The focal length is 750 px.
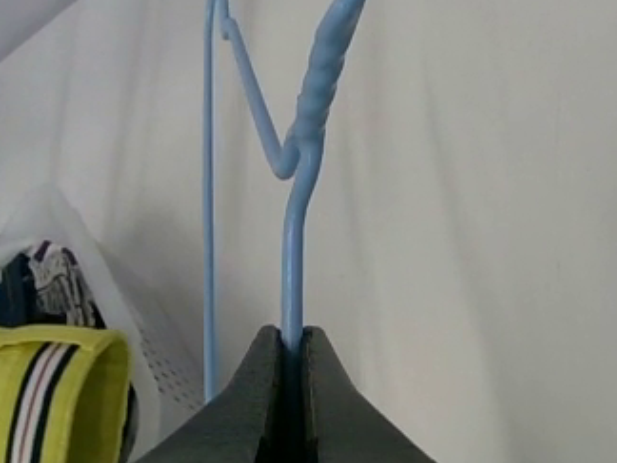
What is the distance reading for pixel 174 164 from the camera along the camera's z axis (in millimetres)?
612

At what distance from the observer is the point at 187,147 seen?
1.996ft

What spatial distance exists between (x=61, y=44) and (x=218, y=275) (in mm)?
467

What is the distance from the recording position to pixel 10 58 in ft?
3.143

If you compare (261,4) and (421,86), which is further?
(261,4)

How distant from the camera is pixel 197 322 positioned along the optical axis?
1.710 feet

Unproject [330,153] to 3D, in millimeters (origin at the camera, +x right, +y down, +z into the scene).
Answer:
(14, -51, 493)

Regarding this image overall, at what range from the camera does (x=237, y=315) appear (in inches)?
19.52

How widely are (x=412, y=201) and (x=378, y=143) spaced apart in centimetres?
5.3

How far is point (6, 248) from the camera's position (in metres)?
0.503

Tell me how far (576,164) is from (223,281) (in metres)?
0.250

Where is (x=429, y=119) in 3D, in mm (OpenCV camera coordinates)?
(72, -67, 447)

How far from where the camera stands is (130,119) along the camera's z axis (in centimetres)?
69.0

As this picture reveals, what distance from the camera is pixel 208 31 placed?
63.2cm

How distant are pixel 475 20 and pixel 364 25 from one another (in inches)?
3.57

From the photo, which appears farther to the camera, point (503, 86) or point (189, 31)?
point (189, 31)

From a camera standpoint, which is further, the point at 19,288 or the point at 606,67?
the point at 19,288

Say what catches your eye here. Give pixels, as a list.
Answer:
- white mesh container [96,273]
- wire [315,101]
